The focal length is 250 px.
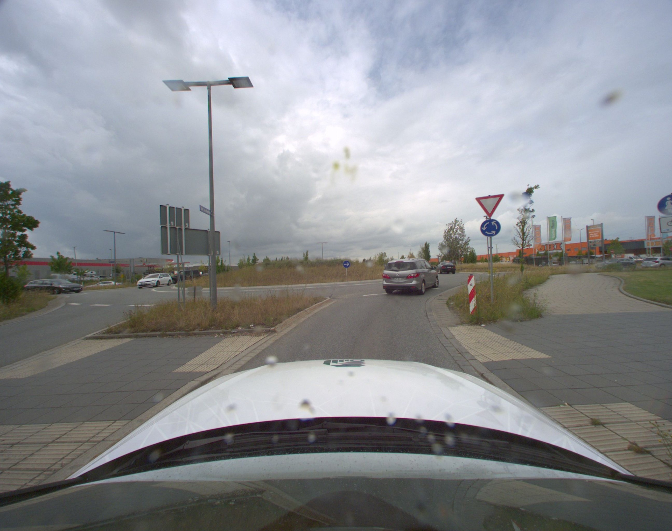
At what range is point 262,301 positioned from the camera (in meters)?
7.96

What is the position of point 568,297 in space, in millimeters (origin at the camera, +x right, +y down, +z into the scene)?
(7603, 1109, 8384)

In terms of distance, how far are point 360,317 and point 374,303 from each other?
2059 millimetres

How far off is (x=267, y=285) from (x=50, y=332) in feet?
38.0

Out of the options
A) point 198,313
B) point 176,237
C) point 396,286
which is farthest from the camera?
point 396,286

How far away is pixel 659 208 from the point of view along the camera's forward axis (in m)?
7.20

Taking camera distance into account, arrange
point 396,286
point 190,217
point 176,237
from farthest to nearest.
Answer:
point 396,286, point 190,217, point 176,237

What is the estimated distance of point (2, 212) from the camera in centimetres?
1209

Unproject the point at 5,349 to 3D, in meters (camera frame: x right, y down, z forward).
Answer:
(-7.18, 1.80, 5.38)

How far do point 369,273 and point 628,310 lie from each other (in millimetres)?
16801

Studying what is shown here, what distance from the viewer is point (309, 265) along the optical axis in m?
24.8

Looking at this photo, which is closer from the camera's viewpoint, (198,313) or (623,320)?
(623,320)

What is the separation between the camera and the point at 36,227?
13.0 meters

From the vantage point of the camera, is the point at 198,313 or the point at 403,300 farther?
the point at 403,300

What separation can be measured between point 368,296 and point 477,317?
220 inches

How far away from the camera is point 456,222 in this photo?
5519 centimetres

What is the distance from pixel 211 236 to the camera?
7.44 m

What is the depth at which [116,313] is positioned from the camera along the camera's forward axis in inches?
378

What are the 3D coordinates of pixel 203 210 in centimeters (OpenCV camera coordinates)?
(-380, -145, 694)

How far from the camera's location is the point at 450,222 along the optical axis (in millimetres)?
54860

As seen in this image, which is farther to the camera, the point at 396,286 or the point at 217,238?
the point at 396,286

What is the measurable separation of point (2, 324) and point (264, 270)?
1625 centimetres

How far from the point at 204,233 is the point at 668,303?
44.5 feet
